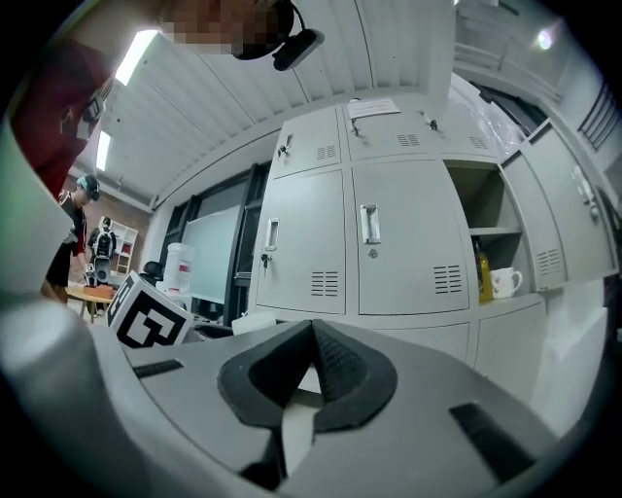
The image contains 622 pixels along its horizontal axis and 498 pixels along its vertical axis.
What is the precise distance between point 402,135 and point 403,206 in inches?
11.78

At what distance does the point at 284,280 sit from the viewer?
39.7 cm

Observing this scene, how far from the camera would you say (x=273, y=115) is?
55.04 inches

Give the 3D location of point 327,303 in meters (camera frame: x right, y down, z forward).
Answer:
(0.036, 0.135, 0.340)

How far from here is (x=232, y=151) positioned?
5.275 feet

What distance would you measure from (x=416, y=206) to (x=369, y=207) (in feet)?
0.401

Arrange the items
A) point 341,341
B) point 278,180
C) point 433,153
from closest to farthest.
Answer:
point 341,341 < point 433,153 < point 278,180

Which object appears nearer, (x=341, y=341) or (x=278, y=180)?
(x=341, y=341)

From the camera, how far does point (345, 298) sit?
0.330 metres

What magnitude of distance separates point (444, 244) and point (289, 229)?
0.416 m

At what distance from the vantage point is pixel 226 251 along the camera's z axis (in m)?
1.640

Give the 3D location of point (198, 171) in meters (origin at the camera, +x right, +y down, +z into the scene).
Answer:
(-1.848, -1.243, 1.892)

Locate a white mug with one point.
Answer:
(503, 282)

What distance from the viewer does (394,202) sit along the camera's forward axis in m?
0.347

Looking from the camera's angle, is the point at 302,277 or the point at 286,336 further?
the point at 302,277

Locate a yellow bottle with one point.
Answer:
(482, 261)

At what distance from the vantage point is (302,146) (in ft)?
1.744

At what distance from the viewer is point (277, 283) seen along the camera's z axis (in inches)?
15.82

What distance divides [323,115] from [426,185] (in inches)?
22.87
